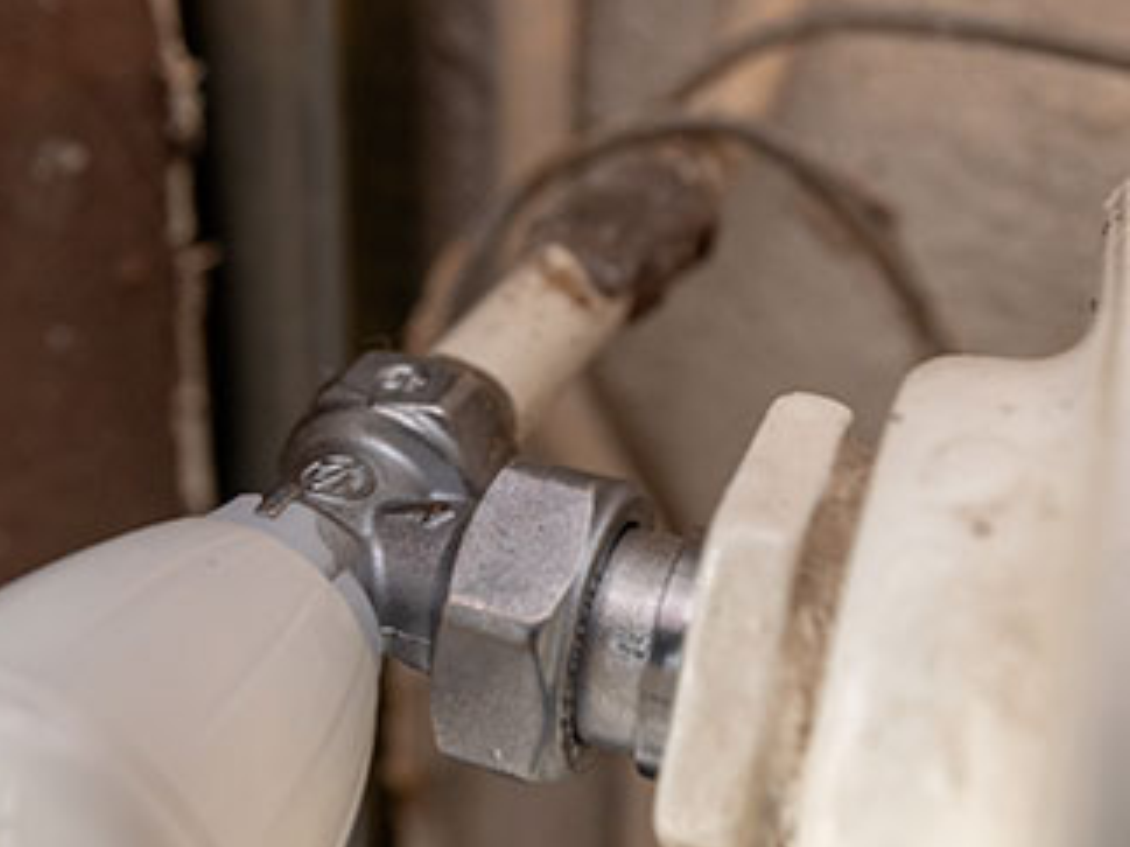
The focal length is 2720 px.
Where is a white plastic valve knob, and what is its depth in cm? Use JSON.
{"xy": [103, 806], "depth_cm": 27.8}
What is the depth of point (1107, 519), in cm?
26.3
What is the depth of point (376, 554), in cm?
32.5
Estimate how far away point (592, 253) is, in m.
0.408
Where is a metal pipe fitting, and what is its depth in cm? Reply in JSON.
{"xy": [495, 568], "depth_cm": 31.3}
